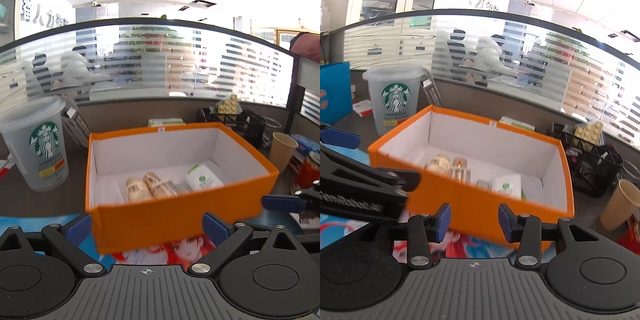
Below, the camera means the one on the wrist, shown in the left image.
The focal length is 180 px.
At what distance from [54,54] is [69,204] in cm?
36.7

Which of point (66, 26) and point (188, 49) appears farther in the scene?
point (188, 49)

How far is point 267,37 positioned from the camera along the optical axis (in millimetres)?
3476

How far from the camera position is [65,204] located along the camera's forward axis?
31.5 cm

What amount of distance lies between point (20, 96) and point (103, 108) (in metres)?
0.252

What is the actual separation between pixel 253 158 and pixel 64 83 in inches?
18.52

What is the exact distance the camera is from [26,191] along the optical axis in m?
0.334

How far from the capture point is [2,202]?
294 millimetres

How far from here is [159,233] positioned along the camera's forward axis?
230 millimetres

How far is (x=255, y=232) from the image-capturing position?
0.087 meters

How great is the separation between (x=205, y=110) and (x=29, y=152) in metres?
0.436

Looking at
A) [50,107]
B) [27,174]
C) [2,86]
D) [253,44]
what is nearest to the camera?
[50,107]

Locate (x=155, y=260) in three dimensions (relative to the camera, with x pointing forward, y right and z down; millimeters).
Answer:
(234, -5, 143)

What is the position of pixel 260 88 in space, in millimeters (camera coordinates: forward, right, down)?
(509, 334, -237)

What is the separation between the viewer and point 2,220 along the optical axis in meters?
0.239

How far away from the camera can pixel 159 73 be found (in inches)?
17.39

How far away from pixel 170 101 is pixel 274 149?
1.001 feet

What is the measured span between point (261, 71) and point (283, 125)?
24.3 cm

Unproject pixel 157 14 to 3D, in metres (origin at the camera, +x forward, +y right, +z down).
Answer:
(3.943, 0.017, -4.091)

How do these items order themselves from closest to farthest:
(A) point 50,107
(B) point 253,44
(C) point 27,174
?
(A) point 50,107 < (C) point 27,174 < (B) point 253,44

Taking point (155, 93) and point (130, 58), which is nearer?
point (130, 58)

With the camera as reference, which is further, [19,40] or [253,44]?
[253,44]

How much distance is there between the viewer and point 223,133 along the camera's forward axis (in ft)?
1.292
